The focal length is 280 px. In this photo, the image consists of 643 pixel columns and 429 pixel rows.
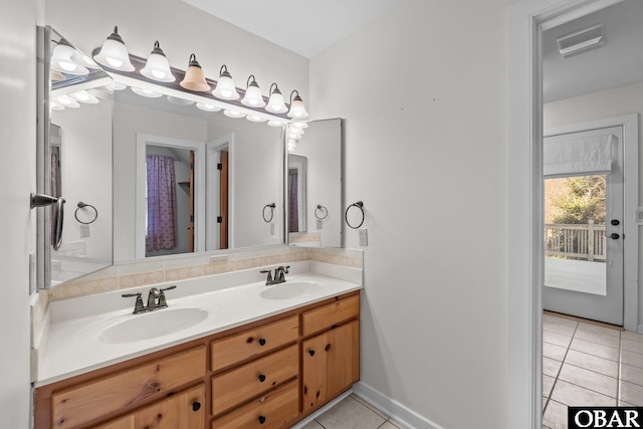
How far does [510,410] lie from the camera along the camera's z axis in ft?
4.37

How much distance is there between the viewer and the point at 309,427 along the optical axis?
5.55 ft

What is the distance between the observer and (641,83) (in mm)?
2775

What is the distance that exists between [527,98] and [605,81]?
2498 mm

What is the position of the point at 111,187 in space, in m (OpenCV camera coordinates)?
(-1.07, -0.14, 1.43)

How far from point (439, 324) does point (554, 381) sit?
1351 millimetres

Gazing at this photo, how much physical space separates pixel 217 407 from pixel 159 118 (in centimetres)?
159

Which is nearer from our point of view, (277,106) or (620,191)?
(277,106)

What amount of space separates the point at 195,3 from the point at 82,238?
1520mm

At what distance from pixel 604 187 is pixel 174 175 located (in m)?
4.20

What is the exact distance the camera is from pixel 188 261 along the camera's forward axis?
176 centimetres

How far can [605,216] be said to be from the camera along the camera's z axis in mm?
3051

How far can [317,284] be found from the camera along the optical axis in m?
2.06

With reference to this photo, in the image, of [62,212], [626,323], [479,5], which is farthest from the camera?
[626,323]

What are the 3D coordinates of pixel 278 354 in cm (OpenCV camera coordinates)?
(-23, 77, 154)

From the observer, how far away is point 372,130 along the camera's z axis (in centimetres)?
192

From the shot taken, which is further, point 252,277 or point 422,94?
point 252,277

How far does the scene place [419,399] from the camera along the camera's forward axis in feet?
5.53

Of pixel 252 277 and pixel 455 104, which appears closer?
pixel 455 104

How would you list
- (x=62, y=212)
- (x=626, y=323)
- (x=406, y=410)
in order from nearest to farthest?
(x=62, y=212) < (x=406, y=410) < (x=626, y=323)

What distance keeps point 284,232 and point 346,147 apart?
82 centimetres

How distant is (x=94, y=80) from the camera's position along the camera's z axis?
1282mm

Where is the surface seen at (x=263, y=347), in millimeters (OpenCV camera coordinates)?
(-303, 696, 1474)
